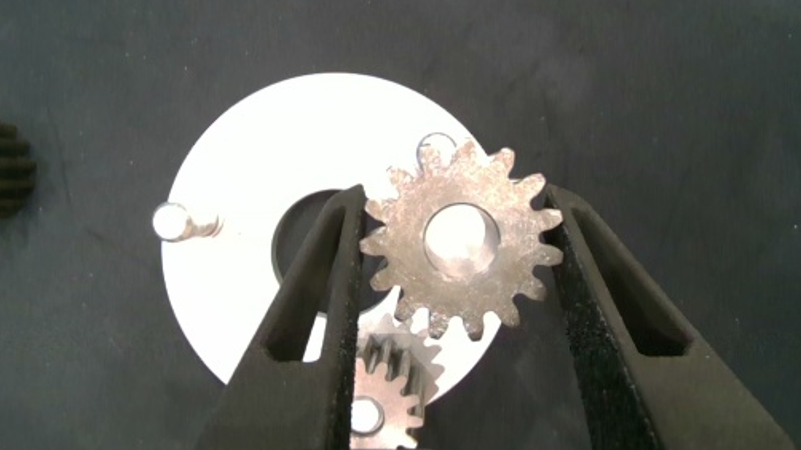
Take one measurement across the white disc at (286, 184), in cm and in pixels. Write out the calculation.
Actual size ≈ 12.2 cm
Edge pixels: (171, 300), (390, 82)
Apparent size = √((390 - 171)² + (300 - 82)²) = 309 px
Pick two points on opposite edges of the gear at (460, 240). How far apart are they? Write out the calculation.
Actual size ≈ 3.6 cm
Edge pixels: (457, 151), (464, 328)
Apparent size = √((464 - 457)² + (328 - 151)²) = 177 px
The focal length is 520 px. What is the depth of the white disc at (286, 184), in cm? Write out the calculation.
Distance = focal length · actual size / apparent size = 520 · 12.2 / 309 = 20.5 cm
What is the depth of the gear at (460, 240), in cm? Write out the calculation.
Distance = focal length · actual size / apparent size = 520 · 3.6 / 177 = 10.6 cm
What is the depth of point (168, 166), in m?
0.207
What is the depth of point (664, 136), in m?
0.195
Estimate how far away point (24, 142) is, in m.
0.209
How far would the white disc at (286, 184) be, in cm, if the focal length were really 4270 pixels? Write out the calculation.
Distance = focal length · actual size / apparent size = 4270 · 12.2 / 309 = 168.6 cm
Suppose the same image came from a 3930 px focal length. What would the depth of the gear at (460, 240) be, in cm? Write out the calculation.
Distance = focal length · actual size / apparent size = 3930 · 3.6 / 177 = 79.9 cm
